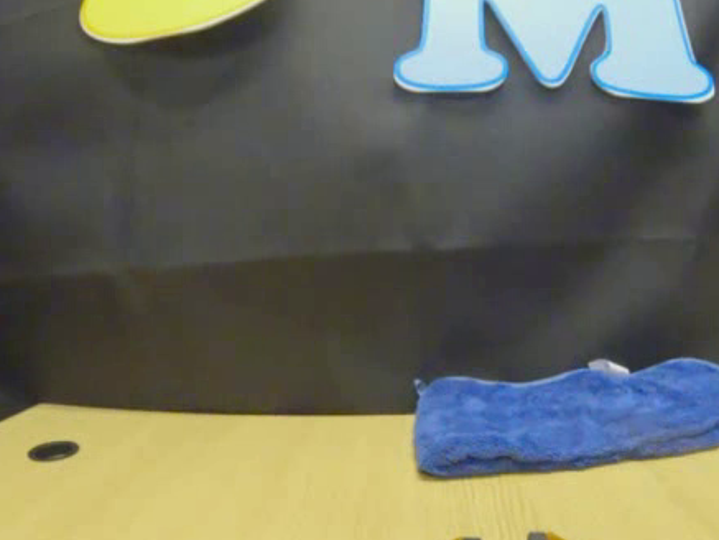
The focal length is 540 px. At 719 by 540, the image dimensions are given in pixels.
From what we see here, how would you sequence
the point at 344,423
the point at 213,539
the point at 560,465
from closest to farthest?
the point at 213,539
the point at 560,465
the point at 344,423

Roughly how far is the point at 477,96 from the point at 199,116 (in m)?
0.32

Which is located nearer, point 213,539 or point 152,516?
point 213,539

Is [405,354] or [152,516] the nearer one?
[152,516]

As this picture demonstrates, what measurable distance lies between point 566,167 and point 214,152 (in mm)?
393

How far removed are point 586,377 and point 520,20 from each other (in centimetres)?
48.5

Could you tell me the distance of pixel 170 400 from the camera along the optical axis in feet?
1.94

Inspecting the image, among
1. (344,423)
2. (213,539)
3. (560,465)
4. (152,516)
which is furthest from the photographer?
(344,423)

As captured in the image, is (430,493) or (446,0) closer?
(430,493)

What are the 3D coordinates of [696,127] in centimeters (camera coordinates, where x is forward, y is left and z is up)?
(51.5, -38.8, 20.8)

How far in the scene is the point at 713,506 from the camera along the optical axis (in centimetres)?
26.5

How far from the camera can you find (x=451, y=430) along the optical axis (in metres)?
0.42

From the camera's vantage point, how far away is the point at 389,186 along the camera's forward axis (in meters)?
0.56

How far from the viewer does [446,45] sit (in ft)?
1.83

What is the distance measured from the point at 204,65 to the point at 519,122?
1.238 ft

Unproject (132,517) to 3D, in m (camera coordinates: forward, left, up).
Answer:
(0.324, 0.181, -0.194)

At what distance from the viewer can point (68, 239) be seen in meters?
0.57

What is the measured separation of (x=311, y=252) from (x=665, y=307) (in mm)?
406

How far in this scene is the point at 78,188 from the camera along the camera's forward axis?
22.49 inches

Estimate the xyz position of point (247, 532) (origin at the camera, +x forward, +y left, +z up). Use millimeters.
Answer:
(309, 86, -193)

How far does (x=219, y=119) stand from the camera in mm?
571

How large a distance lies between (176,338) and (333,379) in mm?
191

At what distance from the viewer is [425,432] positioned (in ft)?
1.44
